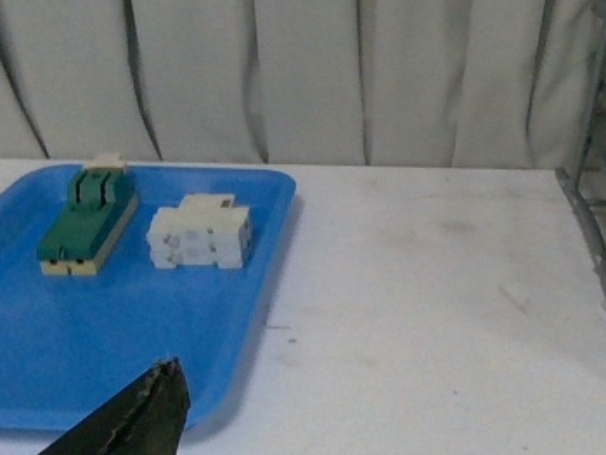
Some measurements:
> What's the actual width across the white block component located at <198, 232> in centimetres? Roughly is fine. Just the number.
8
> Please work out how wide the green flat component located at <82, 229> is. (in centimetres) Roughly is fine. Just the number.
5
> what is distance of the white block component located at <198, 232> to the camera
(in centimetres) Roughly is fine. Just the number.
57
